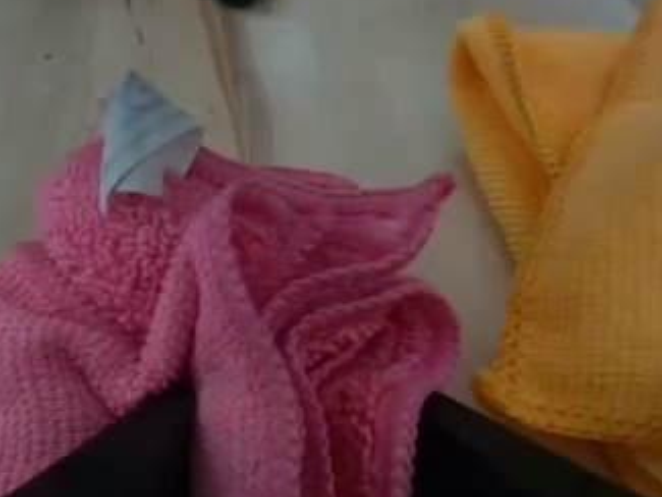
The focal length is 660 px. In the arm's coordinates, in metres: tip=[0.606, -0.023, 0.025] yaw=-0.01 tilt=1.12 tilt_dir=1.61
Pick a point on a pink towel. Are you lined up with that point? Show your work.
Pink towel: pixel (202, 375)
Where the gripper would land, going straight down: (310, 422)
Error right in the image: about -0.015 m
Error up in the image: about -0.004 m
Image right, in the arm's axes = (cos(yaw), sin(yaw)) = (cos(-0.01), sin(-0.01)) = (1.000, -0.010)
Image up, in the arm's axes = (-sin(yaw), cos(yaw)) = (0.010, 1.000)
Move = error right * image right + error up * image up = -0.015 * (1.000, -0.010) + (-0.004) * (0.010, 1.000) = (-0.015, -0.004) m
Target = tip + move = (0.606, -0.023) + (-0.015, -0.004) = (0.591, -0.027) m
Length of the move = sqrt((-0.015)^2 + (-0.004)^2) = 0.016 m
Lined up (within 0.02 m)? 0.016 < 0.02, so yes
